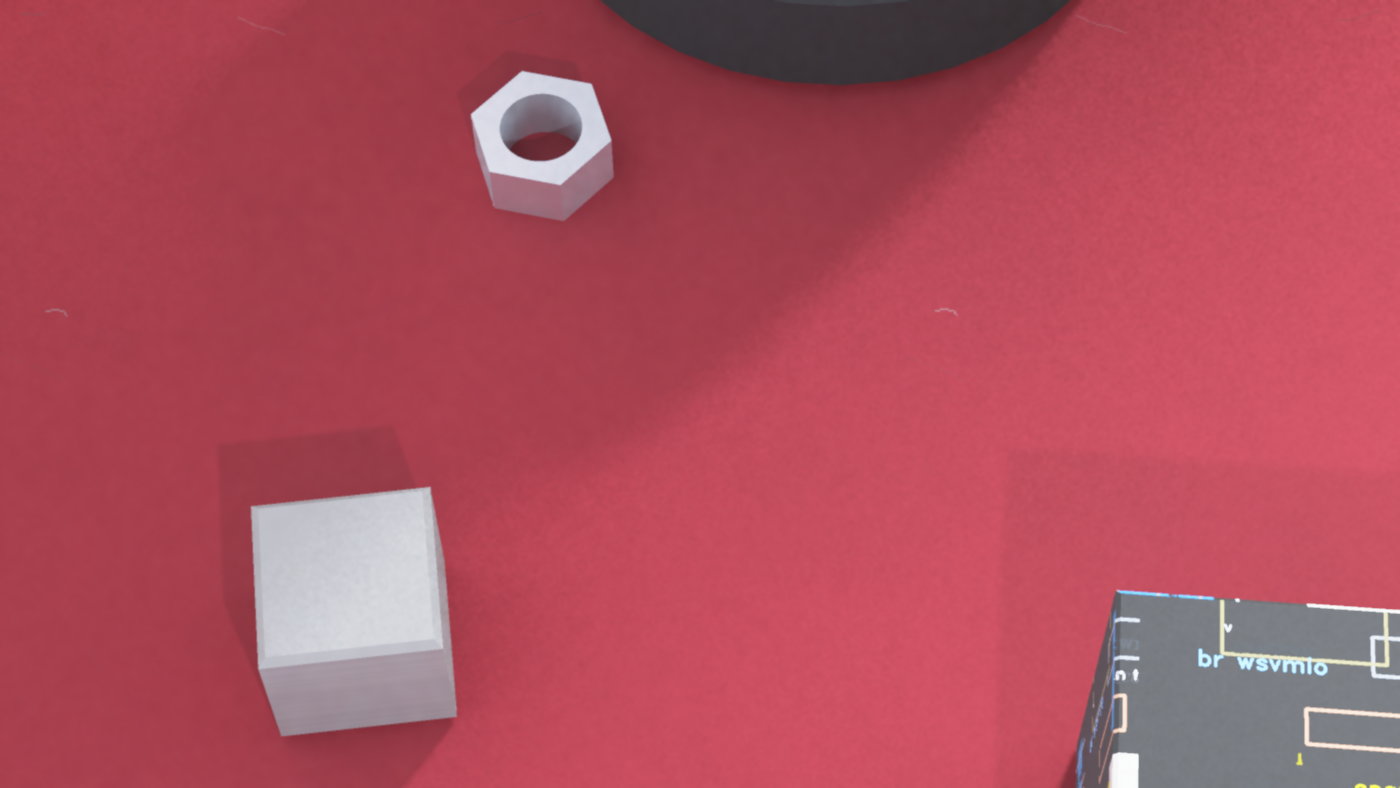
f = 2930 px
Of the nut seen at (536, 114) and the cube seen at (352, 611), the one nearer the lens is the cube.
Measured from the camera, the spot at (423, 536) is 530 mm away.
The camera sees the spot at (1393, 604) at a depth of 557 mm.
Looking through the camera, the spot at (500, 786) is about 541 mm away.
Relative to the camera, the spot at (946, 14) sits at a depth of 599 mm.
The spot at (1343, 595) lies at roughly 558 mm from the camera.
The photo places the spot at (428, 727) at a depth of 547 mm.
